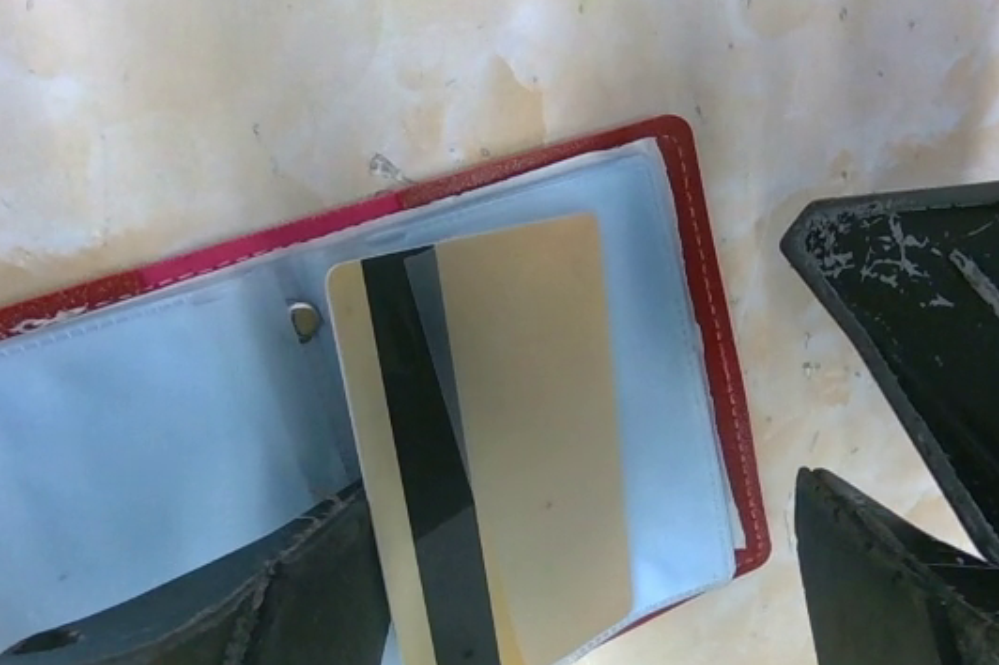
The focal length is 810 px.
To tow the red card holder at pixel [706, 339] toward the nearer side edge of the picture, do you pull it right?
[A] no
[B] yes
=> [B] yes
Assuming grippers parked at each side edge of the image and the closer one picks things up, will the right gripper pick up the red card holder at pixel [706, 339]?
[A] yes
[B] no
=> [A] yes
